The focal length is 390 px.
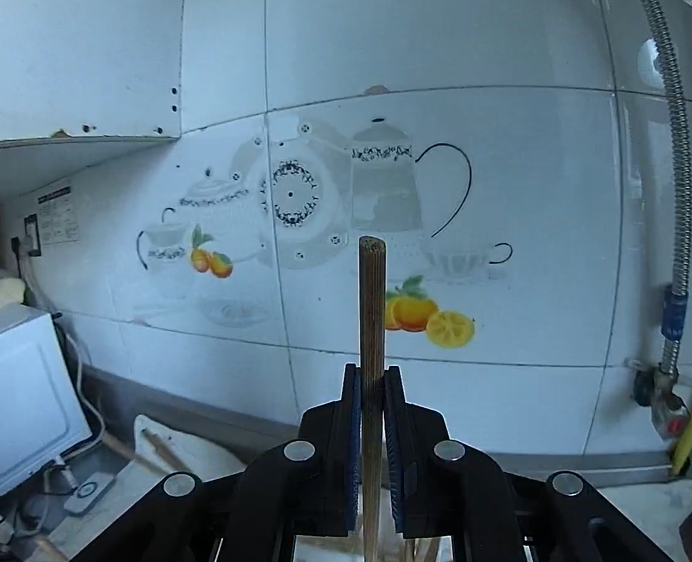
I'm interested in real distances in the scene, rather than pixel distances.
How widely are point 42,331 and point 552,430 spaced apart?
73.6 centimetres

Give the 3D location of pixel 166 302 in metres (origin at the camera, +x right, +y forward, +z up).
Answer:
(-0.244, 0.484, -0.030)

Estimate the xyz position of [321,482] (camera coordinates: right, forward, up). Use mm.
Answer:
(-6, 75, -44)

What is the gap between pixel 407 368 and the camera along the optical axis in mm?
377

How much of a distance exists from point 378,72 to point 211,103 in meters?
0.19

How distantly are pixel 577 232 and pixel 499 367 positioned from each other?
14.6 centimetres

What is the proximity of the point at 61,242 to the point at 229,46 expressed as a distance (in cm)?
48.7

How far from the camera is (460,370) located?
35.6 centimetres

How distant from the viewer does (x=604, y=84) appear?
0.790 ft

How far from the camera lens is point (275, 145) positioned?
0.37 m

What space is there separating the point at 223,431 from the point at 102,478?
23.8cm

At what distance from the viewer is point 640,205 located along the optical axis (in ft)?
0.84

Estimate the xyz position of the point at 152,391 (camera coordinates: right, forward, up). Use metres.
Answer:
(-0.311, 0.545, -0.176)

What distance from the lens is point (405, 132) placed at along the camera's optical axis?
1.045 feet

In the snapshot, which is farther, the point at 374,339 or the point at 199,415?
the point at 199,415

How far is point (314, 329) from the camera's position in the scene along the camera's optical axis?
15.91 inches

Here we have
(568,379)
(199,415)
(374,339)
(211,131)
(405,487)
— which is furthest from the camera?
(199,415)

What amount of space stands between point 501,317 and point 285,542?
309 mm

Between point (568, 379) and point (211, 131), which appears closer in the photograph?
point (568, 379)

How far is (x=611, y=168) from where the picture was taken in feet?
0.85

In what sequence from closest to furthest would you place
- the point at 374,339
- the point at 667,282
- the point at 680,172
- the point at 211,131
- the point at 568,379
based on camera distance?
the point at 374,339 → the point at 680,172 → the point at 667,282 → the point at 568,379 → the point at 211,131

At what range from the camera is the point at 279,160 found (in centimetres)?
36.9
